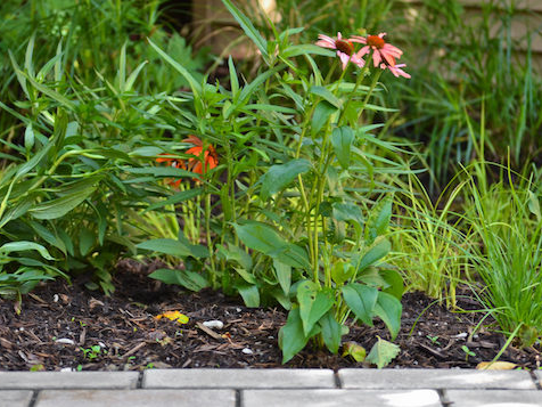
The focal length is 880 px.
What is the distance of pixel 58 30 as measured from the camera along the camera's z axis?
3.85 metres

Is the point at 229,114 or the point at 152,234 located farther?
the point at 152,234

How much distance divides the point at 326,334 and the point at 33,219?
96 centimetres

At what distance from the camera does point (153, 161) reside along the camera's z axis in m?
2.71

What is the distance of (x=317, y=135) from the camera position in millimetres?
2204

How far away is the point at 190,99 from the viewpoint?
2.62 metres

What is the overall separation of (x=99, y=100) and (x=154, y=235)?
1.65 ft

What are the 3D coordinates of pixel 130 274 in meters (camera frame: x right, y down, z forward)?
(-0.48, 0.24, 2.96)

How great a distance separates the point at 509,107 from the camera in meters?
4.11

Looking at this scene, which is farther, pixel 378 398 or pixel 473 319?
pixel 473 319

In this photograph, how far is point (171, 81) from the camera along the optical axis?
3988 mm

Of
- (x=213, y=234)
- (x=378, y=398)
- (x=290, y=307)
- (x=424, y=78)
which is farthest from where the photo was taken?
(x=424, y=78)

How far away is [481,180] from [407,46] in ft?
5.27

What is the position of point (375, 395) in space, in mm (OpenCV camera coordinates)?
(237, 436, 2018)

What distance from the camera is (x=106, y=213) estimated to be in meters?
2.59

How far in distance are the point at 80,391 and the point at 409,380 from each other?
30.3 inches

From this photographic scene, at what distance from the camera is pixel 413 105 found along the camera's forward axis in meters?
4.34

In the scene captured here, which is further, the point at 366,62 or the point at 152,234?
the point at 152,234

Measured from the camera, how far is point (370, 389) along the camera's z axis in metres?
2.05

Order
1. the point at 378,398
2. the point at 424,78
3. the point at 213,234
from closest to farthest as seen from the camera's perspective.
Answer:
1. the point at 378,398
2. the point at 213,234
3. the point at 424,78

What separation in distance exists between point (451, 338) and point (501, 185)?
79 cm

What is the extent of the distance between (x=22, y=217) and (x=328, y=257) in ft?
2.97

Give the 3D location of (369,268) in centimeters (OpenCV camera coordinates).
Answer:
(26, 17, 237)
